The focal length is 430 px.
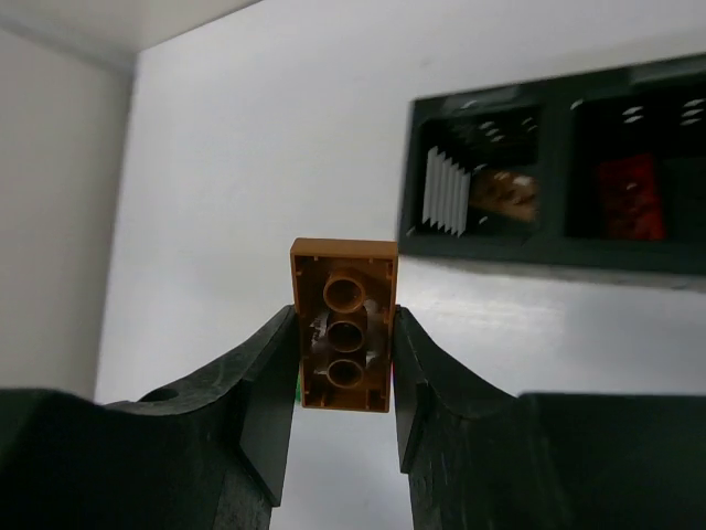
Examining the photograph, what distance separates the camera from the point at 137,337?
675 mm

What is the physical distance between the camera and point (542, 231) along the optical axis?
233 mm

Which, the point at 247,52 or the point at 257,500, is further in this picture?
the point at 247,52

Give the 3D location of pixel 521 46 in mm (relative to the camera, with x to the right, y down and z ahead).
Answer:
(142, -192, 384)

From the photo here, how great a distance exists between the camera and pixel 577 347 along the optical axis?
33.4 cm

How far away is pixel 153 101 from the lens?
72.7 cm

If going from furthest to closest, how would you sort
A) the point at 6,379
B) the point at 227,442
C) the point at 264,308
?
the point at 6,379, the point at 264,308, the point at 227,442

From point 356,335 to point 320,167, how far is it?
15.36 inches

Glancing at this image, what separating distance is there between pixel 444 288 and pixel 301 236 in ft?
0.61

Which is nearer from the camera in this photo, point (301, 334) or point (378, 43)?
point (301, 334)

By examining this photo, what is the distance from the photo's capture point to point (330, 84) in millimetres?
507

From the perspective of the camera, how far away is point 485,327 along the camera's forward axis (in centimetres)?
37.5

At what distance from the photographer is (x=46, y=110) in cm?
71.0

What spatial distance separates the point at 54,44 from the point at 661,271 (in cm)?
91.3

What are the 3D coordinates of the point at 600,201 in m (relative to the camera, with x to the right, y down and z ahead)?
(0.162, -0.041, 0.292)

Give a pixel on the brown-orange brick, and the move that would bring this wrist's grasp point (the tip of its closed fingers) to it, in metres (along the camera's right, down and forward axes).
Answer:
(342, 331), offset (-0.001, 0.003, -0.011)

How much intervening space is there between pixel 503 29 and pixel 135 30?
60.8 centimetres

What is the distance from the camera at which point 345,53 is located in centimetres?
49.9
